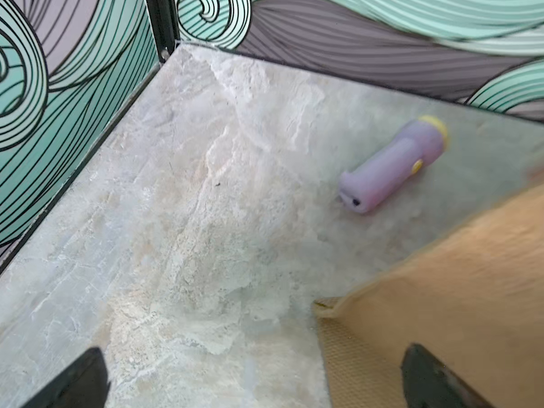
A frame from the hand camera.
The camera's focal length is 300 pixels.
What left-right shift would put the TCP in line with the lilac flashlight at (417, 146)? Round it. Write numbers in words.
sixteen centimetres to the right
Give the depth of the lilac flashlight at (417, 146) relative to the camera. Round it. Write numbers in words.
thirty centimetres
